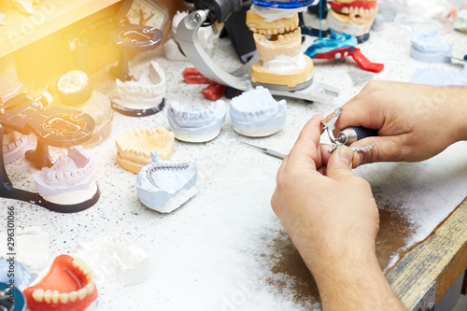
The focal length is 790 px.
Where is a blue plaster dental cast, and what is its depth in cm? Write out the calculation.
Location: (166, 184)
Edges: (137, 190), (196, 176)
Apparent size = sqrt((196 - 137)^2 + (190 - 176)^2) = 61 px
True size ≈ 6.2 cm
Distance from the camera = focal length * true size / apparent size = 790 * 6.2 / 61 = 80.3 cm
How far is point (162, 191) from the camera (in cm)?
78.7
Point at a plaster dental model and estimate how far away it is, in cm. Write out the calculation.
Location: (278, 48)
Edges: (264, 7), (292, 89)
Apparent size = sqrt((292 - 264)^2 + (89 - 7)^2) = 87 px
True size ≈ 10.5 cm
Distance from the camera = focal length * true size / apparent size = 790 * 10.5 / 87 = 95.3 cm
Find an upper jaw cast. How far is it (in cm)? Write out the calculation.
Location: (143, 89)
Edges: (120, 103), (164, 76)
Apparent size = sqrt((164 - 120)^2 + (103 - 76)^2) = 52 px
True size ≈ 6.2 cm
Distance from the camera = focal length * true size / apparent size = 790 * 6.2 / 52 = 94.2 cm
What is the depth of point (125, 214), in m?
0.806
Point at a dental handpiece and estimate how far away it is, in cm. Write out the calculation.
Location: (354, 134)
Edges: (335, 138), (377, 131)
Apparent size = sqrt((377 - 335)^2 + (138 - 131)^2) = 43 px
True size ≈ 4.3 cm
Distance from the camera = focal length * true size / apparent size = 790 * 4.3 / 43 = 79.0 cm
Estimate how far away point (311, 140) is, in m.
0.766
